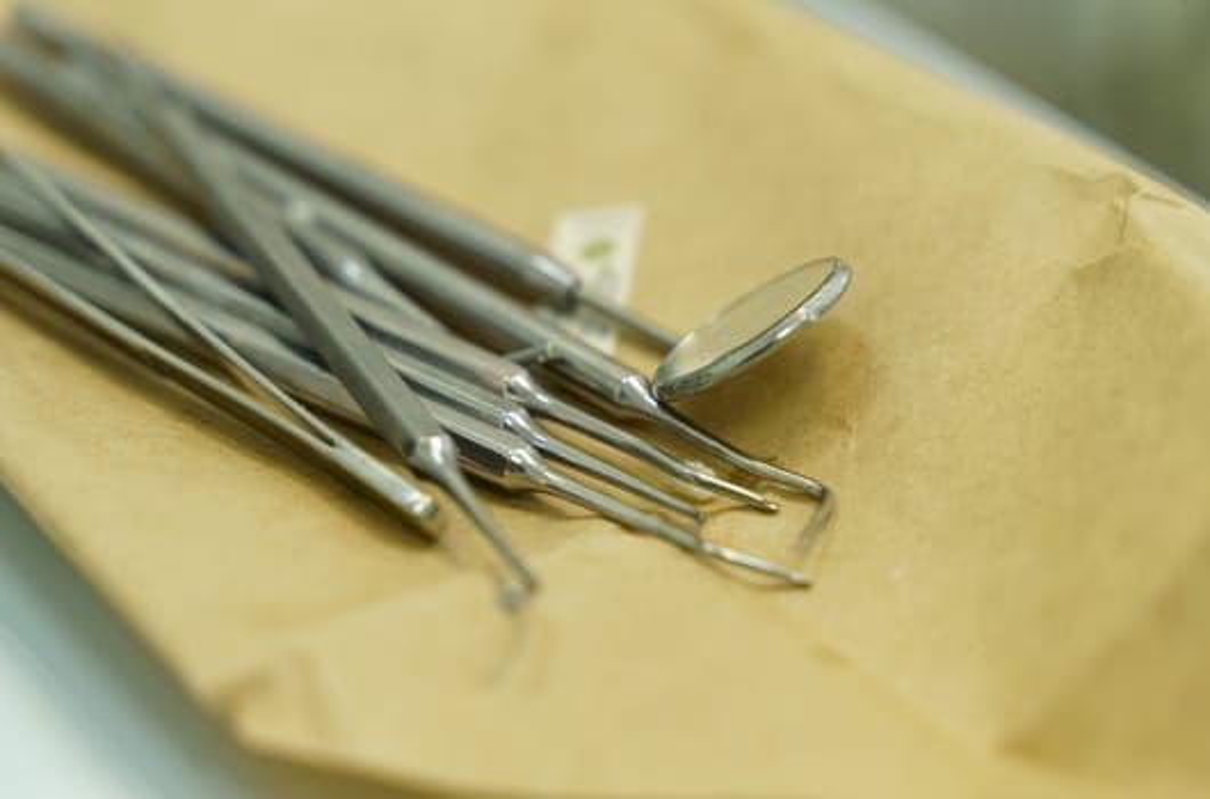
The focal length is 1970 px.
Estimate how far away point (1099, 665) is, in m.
0.181
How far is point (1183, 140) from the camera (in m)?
0.252
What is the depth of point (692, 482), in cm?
20.9
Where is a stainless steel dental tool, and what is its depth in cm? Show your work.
Location: (512, 323)
Endpoints: (229, 149), (827, 510)
Size in the image = √((827 − 229)² + (510 − 149)²) = 699 px
Physical size ≈ 8.1 cm
Depth = focal length × physical size / size in the image = 1970 × 8.1 / 699 = 22.8 cm
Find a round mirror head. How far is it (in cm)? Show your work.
Location: (752, 327)
Endpoints: (656, 391), (845, 265)
Size in the image = √((845 − 656)² + (391 − 265)²) = 227 px
Physical size ≈ 2.4 cm
Depth = focal length × physical size / size in the image = 1970 × 2.4 / 227 = 20.8 cm
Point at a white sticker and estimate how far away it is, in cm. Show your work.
Location: (597, 263)
Endpoints: (587, 341), (606, 206)
Size in the image = √((606 − 587)² + (341 − 206)²) = 136 px
Physical size ≈ 1.7 cm
Depth = focal length × physical size / size in the image = 1970 × 1.7 / 136 = 24.6 cm
